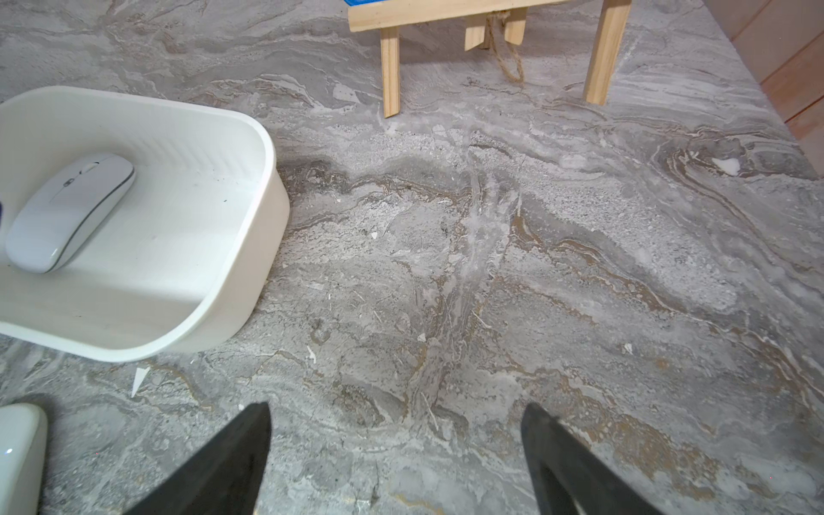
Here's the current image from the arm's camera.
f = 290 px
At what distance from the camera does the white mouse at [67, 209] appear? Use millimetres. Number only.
236
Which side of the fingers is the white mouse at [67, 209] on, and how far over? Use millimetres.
left 271
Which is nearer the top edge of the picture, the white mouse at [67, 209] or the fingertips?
the white mouse at [67, 209]
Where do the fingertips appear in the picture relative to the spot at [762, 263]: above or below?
below
